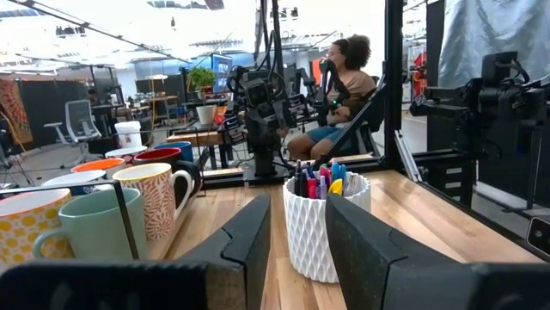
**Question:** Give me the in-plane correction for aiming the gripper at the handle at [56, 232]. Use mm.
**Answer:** Left by 255 millimetres, down by 127 millimetres

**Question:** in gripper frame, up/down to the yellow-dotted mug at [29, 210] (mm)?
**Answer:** Down by 106 millimetres

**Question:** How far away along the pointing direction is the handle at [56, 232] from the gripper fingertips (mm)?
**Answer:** Approximately 161 millimetres

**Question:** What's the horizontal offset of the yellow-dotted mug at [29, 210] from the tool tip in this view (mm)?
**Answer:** Left by 288 millimetres

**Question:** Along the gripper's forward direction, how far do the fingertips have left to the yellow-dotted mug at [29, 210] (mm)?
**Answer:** Approximately 172 millimetres

